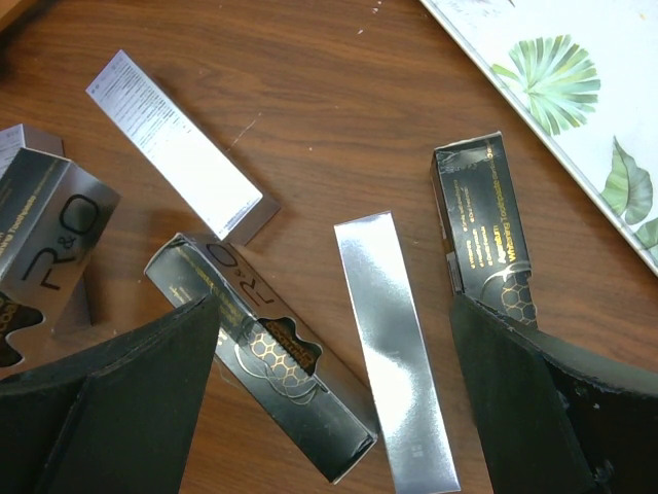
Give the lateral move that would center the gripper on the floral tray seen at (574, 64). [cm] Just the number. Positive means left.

-16.1

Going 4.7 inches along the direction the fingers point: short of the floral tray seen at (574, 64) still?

yes

